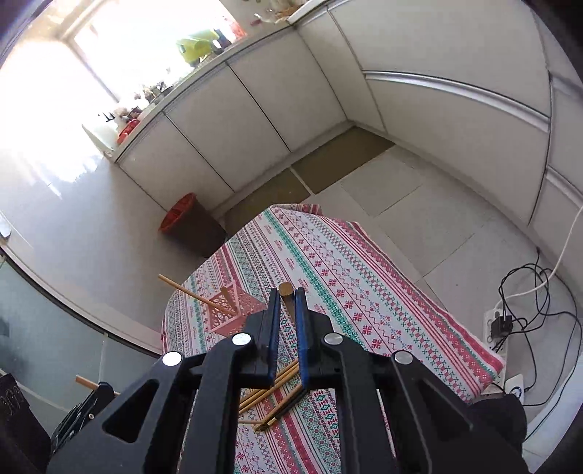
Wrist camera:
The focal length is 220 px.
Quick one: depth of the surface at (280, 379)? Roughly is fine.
approx. 0.33 meters
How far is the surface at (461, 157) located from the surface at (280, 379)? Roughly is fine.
approx. 0.76 meters
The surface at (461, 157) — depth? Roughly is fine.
approx. 0.50 meters
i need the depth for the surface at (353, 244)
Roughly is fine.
approx. 0.42 meters
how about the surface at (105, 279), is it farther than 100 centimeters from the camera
no
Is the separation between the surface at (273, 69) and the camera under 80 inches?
yes
